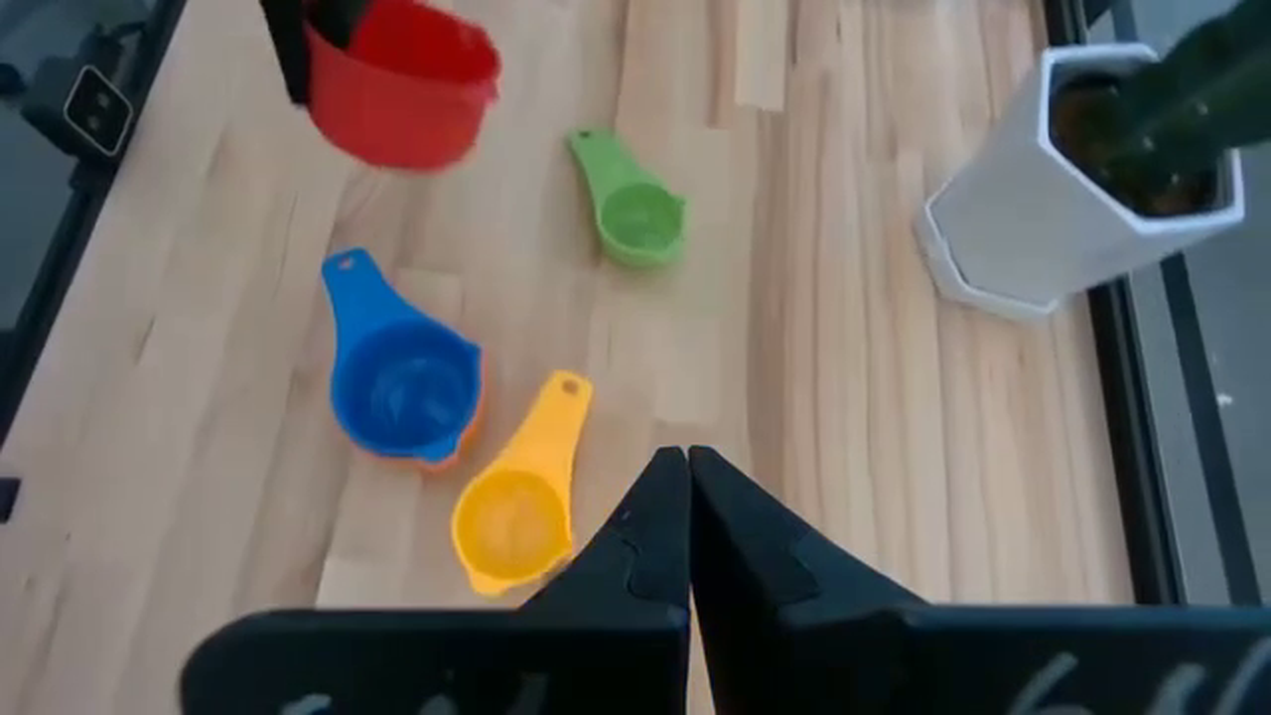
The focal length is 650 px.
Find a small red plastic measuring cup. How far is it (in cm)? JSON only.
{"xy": [404, 90], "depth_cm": 23.5}
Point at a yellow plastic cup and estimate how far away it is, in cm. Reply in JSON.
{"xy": [509, 519], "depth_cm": 37.8}
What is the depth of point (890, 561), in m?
0.424
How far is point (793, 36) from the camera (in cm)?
55.3
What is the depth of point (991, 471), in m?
0.452
